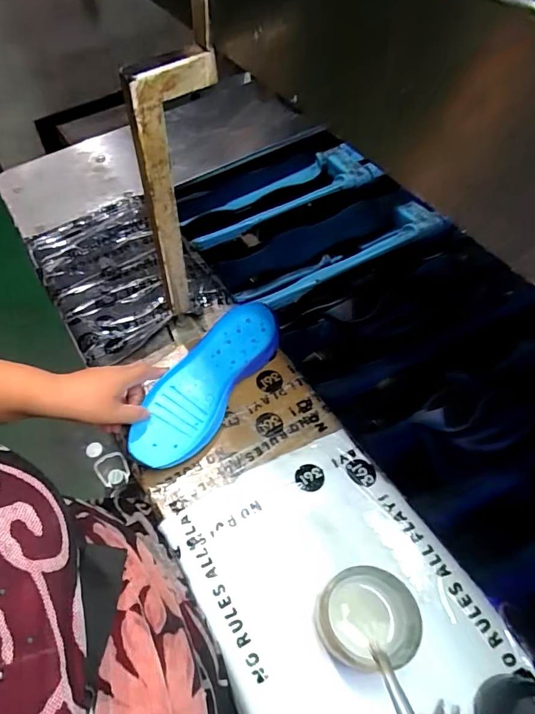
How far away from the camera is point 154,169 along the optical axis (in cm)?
42.0

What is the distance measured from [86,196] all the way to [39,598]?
783 mm

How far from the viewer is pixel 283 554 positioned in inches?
18.30

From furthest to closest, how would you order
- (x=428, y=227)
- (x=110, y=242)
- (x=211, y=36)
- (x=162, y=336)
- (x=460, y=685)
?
(x=428, y=227)
(x=110, y=242)
(x=162, y=336)
(x=460, y=685)
(x=211, y=36)

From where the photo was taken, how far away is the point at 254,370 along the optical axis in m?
0.586

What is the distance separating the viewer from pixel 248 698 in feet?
1.269

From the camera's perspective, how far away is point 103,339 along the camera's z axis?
60.8 cm

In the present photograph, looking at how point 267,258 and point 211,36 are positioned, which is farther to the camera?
point 267,258

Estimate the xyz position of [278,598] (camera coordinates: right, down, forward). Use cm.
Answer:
(0.7, 24.2, 43.7)

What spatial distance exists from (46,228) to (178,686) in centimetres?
72.0

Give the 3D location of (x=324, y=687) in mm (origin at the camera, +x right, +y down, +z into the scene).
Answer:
(48, 300, 396)

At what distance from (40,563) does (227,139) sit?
91.7 centimetres

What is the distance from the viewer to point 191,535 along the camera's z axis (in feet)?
1.526

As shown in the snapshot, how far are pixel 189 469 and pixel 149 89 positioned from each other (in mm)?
382

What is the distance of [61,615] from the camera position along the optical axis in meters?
0.200

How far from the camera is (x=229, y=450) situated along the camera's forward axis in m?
0.531

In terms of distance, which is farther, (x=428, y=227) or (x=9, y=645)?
(x=428, y=227)

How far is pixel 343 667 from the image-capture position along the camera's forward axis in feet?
1.334

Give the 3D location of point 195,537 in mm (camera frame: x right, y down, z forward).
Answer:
(-82, 196, 464)

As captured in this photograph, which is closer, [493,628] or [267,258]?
[493,628]

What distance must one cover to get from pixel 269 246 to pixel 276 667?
2.192 ft

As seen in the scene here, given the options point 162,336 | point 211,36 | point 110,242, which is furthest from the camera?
point 110,242

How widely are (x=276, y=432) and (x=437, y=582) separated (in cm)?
22.4
